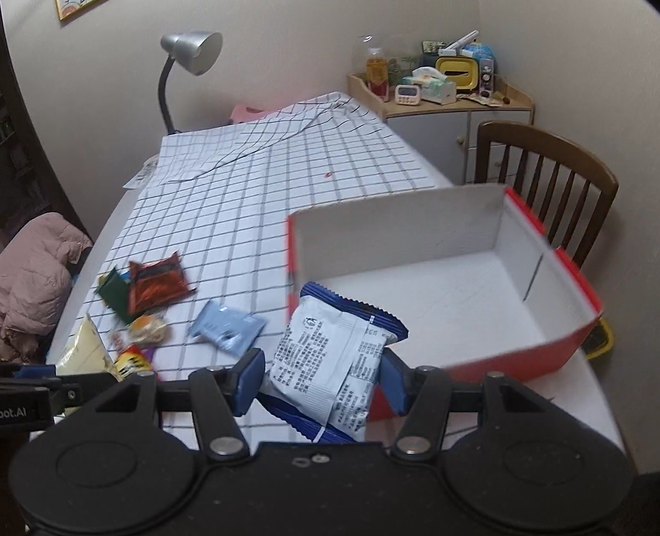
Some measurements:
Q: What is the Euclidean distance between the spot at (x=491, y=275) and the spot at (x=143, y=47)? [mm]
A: about 1234 millimeters
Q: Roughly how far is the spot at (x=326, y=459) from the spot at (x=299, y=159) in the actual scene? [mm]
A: about 739 millimeters
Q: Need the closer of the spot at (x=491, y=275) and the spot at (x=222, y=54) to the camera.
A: the spot at (x=491, y=275)
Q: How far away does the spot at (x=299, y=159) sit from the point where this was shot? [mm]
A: about 726 millimeters
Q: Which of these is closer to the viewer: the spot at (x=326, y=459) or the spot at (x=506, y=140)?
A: the spot at (x=326, y=459)
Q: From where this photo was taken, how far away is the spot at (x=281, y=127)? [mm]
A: about 878 millimeters
